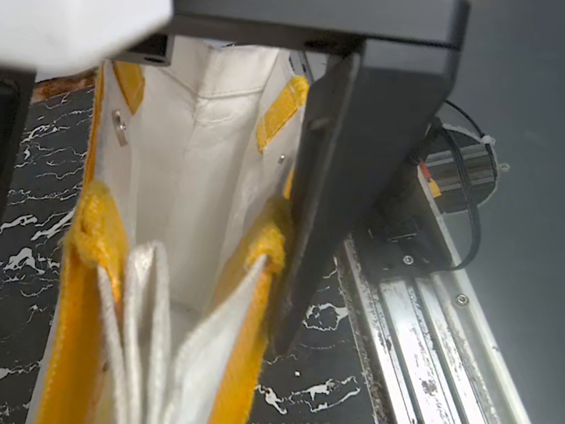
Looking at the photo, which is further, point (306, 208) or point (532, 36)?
point (532, 36)

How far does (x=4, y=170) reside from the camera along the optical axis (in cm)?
12.4

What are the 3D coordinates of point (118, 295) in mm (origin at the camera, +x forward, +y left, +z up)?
(95, 34, -16)

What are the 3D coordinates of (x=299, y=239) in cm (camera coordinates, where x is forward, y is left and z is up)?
(13.0, -0.3, -0.7)

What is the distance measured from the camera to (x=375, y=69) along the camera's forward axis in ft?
0.348

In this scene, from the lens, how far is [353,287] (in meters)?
0.479

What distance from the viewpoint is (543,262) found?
0.480 metres

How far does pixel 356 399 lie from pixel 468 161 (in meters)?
0.248

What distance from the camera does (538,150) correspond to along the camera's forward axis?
0.538m

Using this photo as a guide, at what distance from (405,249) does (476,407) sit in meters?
0.133

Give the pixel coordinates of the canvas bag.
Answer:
(226, 153)

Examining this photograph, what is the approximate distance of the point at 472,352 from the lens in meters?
0.444

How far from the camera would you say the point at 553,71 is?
588 mm

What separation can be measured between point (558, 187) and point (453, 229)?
0.317ft

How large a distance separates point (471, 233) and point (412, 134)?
1.336 ft

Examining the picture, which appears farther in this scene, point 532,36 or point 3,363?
point 532,36

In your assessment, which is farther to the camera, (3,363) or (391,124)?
(3,363)

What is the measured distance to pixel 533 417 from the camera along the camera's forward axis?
41.9cm
